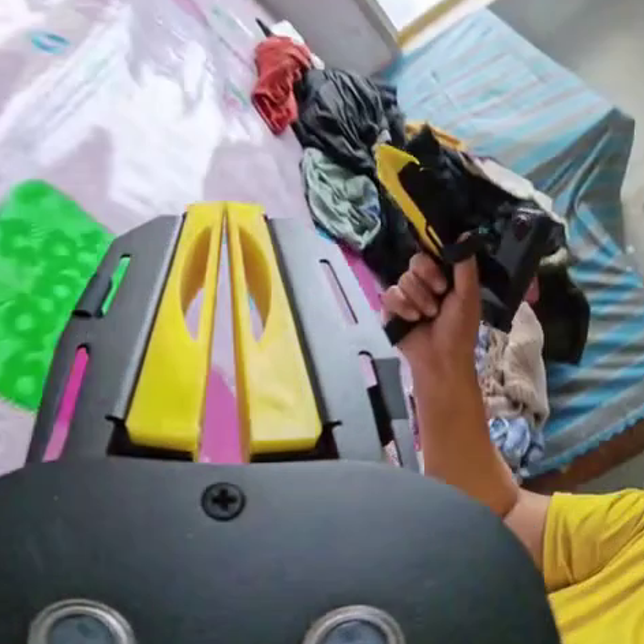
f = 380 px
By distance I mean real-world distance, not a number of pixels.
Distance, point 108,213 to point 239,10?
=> About 56.7 inches.
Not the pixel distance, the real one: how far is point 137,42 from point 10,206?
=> About 17.5 inches.
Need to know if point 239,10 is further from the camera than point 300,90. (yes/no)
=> Yes.
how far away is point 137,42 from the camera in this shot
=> About 17.7 inches.
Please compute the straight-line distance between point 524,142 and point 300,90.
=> About 50.3 inches.
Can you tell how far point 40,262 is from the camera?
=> About 8.6 inches.
